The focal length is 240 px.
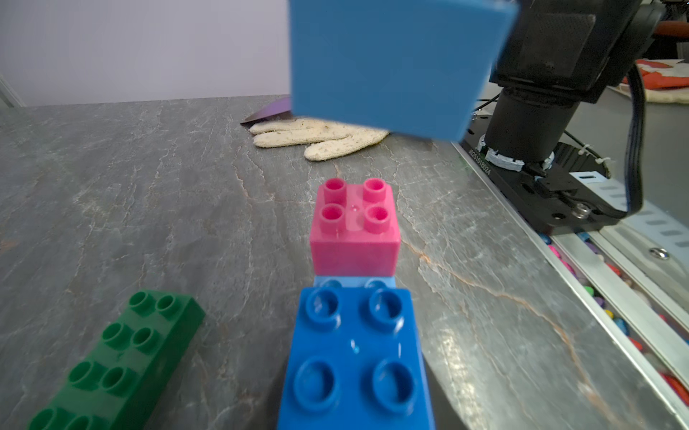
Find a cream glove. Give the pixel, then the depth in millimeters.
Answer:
[320, 135], 295 millimeters

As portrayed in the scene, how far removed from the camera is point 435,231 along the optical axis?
0.630 ft

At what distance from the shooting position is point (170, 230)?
196 mm

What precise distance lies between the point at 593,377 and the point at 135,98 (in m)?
0.63

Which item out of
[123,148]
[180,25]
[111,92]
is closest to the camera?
[123,148]

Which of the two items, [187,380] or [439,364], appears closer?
[439,364]

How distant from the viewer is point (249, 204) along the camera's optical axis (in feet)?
0.71

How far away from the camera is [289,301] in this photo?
0.15 m

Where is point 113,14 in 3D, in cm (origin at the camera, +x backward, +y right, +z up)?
(-36.6, -35.6, 28.0)

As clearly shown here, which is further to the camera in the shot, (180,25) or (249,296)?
(180,25)

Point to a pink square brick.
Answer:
[354, 223]

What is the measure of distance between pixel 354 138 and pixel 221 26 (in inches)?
12.33

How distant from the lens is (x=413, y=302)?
15.0 centimetres

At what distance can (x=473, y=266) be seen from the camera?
0.17 m

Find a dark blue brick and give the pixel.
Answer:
(354, 354)

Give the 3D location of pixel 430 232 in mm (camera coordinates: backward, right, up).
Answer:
(-191, 65, -15)

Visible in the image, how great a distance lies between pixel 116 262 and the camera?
0.577ft

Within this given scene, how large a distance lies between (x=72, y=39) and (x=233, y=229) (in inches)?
18.34

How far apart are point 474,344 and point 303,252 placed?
11.9cm

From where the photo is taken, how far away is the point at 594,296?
5.99 inches
